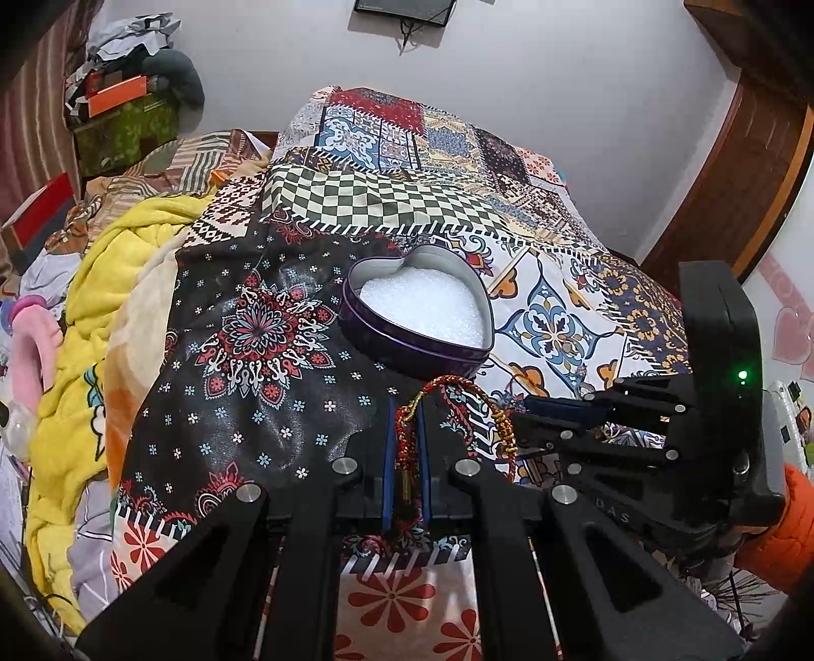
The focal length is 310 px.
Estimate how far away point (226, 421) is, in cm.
13.7
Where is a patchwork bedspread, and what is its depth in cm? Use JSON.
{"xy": [261, 391], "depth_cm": 15.1}
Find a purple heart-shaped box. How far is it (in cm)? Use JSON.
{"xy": [408, 352], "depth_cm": 17.9}
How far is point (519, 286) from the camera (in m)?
0.27
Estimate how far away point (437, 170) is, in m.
0.57
